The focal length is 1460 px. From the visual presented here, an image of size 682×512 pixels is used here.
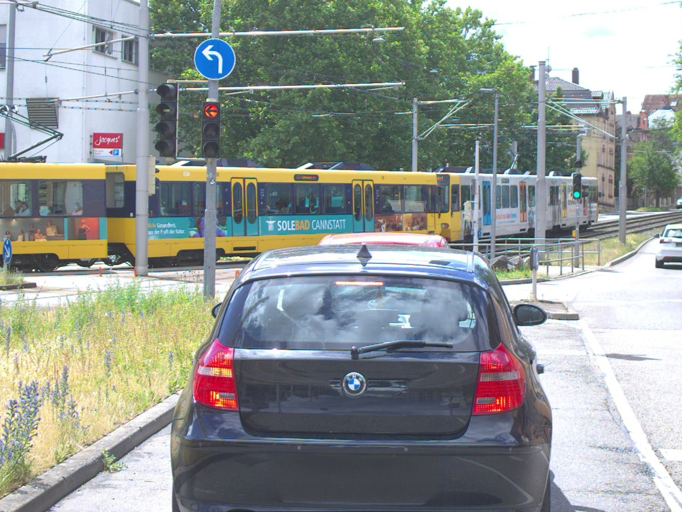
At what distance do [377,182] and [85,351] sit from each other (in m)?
42.8

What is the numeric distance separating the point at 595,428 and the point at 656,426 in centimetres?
53

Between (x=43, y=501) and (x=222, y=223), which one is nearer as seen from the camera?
(x=43, y=501)

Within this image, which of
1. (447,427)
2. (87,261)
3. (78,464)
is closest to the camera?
(447,427)

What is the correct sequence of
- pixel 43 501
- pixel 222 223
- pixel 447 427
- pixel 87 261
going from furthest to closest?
pixel 222 223, pixel 87 261, pixel 43 501, pixel 447 427

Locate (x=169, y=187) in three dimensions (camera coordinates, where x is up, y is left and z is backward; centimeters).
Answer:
(198, 500, -4249)

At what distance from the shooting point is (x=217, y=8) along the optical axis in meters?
76.7

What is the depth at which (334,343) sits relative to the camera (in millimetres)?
6654

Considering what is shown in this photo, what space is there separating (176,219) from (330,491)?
42.5 m

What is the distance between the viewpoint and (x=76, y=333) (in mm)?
16518

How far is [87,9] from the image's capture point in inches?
2778

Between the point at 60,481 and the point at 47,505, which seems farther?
the point at 60,481

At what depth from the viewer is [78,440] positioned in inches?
361

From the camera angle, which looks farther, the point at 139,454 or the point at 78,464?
the point at 139,454

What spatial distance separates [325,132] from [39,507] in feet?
220

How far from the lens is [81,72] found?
70581 millimetres

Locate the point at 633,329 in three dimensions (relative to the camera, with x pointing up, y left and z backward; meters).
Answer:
(-1.10, -4.43, -22.16)

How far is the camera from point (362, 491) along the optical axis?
6.00 metres

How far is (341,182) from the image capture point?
2179 inches

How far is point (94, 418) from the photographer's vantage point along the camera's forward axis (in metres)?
10.2

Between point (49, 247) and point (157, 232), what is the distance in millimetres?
5034

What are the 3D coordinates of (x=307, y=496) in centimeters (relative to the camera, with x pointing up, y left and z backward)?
(-99, 14, -602)

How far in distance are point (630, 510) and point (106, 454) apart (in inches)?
129
